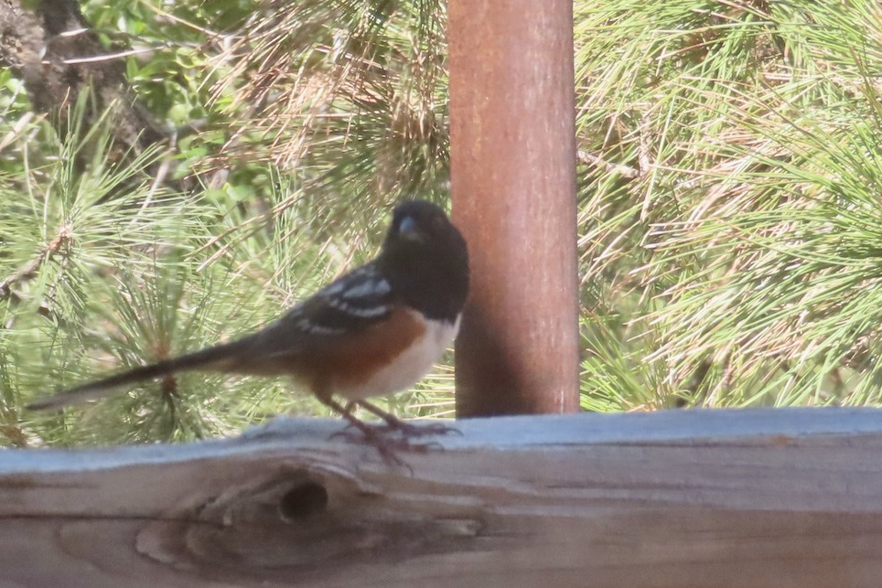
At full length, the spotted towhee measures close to 18.5 centimetres.
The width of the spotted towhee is 6.3 centimetres.
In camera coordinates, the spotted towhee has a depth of 62.2 centimetres.
